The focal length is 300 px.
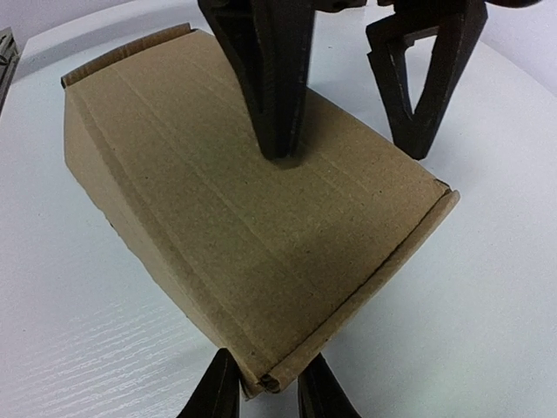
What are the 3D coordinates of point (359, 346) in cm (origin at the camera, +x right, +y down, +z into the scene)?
(3.7, 5.7, 11.3)

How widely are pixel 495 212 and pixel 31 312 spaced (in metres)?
0.275

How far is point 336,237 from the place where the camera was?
0.085 meters

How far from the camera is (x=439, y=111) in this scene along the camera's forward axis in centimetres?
10.7

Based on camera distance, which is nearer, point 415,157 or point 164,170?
point 164,170

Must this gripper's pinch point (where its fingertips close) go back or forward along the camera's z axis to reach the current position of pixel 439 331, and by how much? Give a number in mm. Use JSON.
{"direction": "forward", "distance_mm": 23}

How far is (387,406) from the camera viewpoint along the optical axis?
98 millimetres

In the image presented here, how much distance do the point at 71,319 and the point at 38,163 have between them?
122 millimetres

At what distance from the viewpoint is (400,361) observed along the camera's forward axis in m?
0.109

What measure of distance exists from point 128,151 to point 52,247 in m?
0.082

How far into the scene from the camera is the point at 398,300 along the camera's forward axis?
126 mm

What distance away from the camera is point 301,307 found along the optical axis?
0.073 m

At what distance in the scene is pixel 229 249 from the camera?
81 mm

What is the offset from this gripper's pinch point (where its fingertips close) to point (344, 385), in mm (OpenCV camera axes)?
(29, 18, 10)

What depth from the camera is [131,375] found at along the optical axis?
0.327ft

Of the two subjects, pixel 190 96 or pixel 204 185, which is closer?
pixel 204 185

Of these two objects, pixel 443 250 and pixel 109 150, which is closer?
pixel 109 150

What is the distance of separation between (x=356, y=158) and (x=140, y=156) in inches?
3.02

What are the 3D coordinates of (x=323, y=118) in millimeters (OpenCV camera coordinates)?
(20, -36, 113)

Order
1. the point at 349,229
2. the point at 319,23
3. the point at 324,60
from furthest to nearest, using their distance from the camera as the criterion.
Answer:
the point at 319,23 → the point at 324,60 → the point at 349,229

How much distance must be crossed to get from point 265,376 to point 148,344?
0.068 metres

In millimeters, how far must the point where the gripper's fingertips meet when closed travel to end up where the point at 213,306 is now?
37

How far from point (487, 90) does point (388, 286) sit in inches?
11.69

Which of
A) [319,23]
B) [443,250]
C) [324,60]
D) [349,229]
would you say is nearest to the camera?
[349,229]

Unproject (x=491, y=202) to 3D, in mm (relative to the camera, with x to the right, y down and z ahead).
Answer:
(148, -5, 165)

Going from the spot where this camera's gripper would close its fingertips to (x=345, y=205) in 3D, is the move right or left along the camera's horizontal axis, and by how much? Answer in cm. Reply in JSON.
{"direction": "right", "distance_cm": 2.3}

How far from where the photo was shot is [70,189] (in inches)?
5.97
